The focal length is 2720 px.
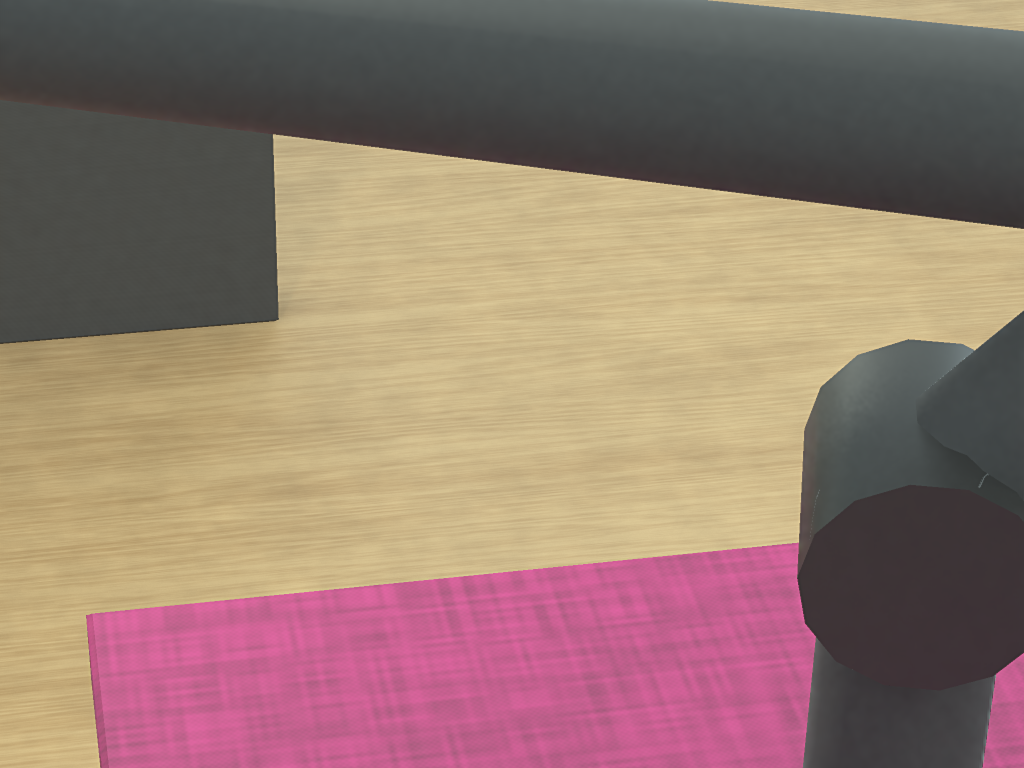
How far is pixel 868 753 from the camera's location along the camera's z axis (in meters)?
0.61

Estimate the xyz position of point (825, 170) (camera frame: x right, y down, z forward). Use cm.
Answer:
(6.5, -4.4, 56.6)

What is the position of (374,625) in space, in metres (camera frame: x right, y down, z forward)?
(-0.042, 0.074, 0.836)

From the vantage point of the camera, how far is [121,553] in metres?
2.39

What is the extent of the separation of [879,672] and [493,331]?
7.043ft

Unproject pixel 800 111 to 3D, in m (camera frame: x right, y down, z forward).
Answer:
(0.060, -0.056, 0.562)

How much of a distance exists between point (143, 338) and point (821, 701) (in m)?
2.13

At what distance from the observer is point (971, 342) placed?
107.28 inches

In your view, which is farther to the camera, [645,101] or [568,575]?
[568,575]

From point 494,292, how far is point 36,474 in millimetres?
542

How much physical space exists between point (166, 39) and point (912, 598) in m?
0.21

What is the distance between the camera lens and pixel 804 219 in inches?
115.54

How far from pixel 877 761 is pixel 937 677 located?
3.5 cm

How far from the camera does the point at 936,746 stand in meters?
0.60

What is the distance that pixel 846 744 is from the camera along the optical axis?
2.003 feet

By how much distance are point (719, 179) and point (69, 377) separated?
2.11 meters

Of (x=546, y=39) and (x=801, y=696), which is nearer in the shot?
(x=546, y=39)

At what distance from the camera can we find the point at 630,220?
2925mm

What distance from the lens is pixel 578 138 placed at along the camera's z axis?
587mm

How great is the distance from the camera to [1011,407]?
561 millimetres
